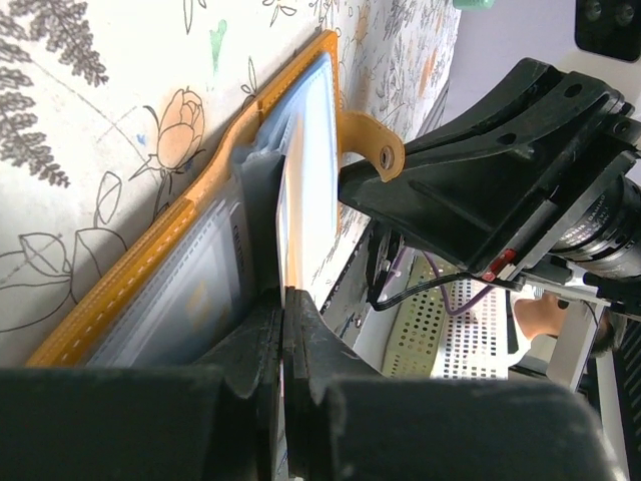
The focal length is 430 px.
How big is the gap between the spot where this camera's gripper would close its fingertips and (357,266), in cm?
18.6

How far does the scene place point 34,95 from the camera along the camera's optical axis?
62 mm

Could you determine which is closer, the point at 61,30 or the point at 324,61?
the point at 61,30

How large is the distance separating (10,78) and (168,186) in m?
0.042

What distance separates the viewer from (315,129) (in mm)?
154

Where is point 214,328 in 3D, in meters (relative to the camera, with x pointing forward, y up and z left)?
(0.112, -0.023, 0.028)

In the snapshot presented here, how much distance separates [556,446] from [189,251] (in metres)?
0.084

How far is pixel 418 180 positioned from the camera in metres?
0.204

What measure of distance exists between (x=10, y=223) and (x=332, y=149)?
126 millimetres

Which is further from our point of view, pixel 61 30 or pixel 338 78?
pixel 338 78

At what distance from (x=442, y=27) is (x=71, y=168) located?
0.459m

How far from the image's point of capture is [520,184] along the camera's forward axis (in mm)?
205

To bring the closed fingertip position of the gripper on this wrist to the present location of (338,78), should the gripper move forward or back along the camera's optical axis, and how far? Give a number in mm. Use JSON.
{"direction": "forward", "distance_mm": 29}

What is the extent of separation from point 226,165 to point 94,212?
4.0 centimetres

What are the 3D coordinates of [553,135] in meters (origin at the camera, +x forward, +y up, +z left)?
(0.196, 0.046, -0.102)

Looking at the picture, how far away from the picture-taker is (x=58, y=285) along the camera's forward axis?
0.074 m

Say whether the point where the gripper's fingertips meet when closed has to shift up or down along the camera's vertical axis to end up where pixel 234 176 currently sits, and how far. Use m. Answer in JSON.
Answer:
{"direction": "up", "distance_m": 0.037}

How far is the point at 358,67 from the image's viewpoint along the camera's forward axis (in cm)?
21.3

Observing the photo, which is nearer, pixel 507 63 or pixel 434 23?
pixel 434 23

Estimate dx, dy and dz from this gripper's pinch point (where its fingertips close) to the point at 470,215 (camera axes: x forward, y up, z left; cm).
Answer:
(6.2, 3.2, -8.3)

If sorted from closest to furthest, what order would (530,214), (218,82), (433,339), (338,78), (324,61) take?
(218,82) → (324,61) → (338,78) → (530,214) → (433,339)

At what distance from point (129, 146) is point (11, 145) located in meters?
0.024

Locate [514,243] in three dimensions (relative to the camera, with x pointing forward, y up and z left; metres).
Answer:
(0.212, -0.001, -0.092)

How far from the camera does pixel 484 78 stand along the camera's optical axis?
64.1cm

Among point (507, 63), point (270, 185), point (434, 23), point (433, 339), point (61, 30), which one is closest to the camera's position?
point (61, 30)

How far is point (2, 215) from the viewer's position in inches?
2.42

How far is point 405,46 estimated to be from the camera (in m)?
0.305
